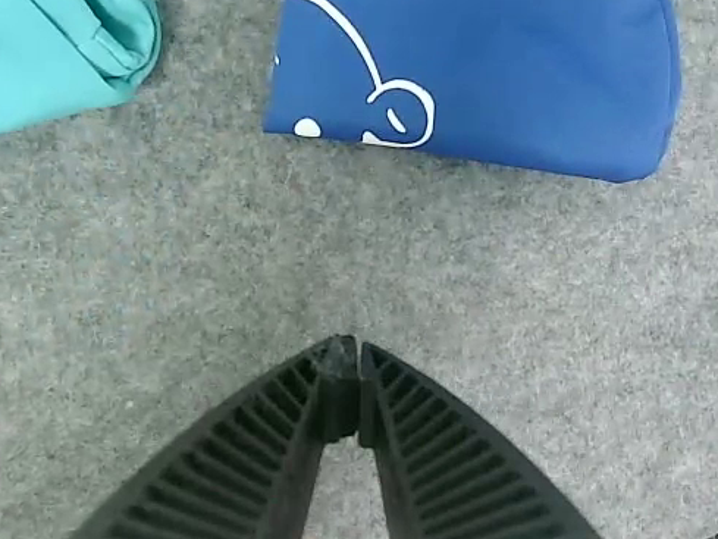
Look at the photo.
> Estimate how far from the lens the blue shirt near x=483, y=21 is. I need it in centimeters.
24.4 centimeters
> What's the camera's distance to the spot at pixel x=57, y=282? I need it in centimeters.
25.3 centimeters
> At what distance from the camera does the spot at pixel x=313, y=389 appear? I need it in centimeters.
12.0 centimeters
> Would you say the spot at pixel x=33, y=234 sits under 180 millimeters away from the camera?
No
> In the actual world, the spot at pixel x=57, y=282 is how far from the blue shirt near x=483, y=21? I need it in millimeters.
186 millimeters
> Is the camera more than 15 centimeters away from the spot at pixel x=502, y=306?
Yes
